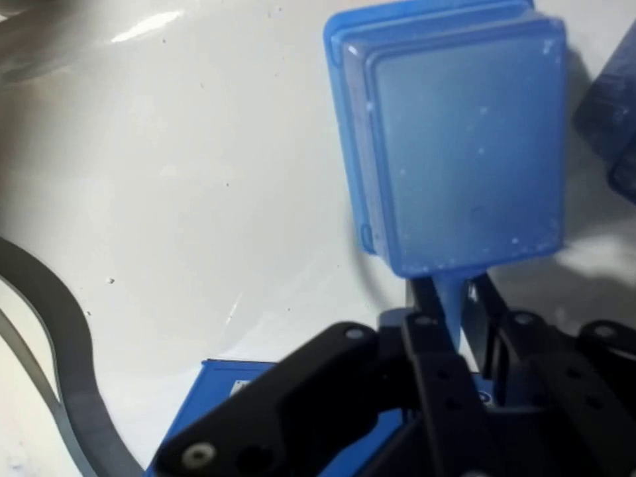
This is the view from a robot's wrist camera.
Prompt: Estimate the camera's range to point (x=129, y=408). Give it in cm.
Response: 29.8 centimetres

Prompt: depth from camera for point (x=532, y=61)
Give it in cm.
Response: 10.4 centimetres

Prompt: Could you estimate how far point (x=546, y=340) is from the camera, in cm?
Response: 11.3 centimetres

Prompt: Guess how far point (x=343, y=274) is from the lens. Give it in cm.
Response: 24.8 centimetres

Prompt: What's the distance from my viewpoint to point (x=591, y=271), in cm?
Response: 23.3 centimetres

